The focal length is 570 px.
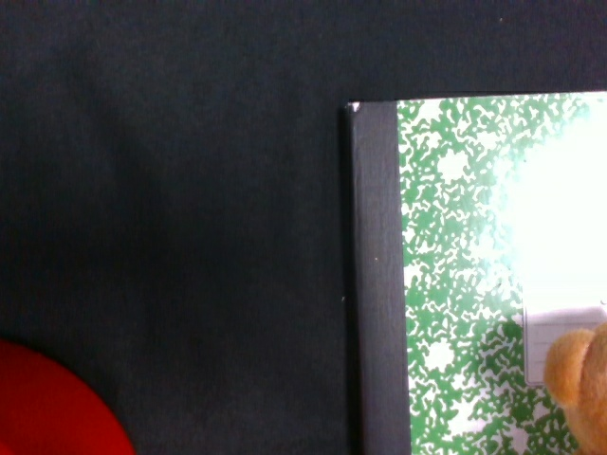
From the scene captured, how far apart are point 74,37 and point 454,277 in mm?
172

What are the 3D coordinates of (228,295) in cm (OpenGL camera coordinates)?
(-3.0, -2.6, -22.6)

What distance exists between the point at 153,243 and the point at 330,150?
7.8 centimetres

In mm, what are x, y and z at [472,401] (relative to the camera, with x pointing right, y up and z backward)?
(64, -66, -221)

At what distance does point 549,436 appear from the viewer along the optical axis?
22.3cm

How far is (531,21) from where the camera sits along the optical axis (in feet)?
0.737

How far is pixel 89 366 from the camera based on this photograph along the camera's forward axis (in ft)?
0.746

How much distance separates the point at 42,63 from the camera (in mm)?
224

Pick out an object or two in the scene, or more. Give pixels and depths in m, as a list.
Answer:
- red bowl (47,407): 0.185 m
- teddy bear (580,379): 0.186 m

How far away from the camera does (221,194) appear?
0.226 meters

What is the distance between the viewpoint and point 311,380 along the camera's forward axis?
0.745 feet

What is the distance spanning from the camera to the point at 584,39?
0.224 metres

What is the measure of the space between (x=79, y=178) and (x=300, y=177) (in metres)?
0.086

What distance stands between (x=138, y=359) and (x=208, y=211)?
2.52 inches

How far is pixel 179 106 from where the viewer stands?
225 millimetres
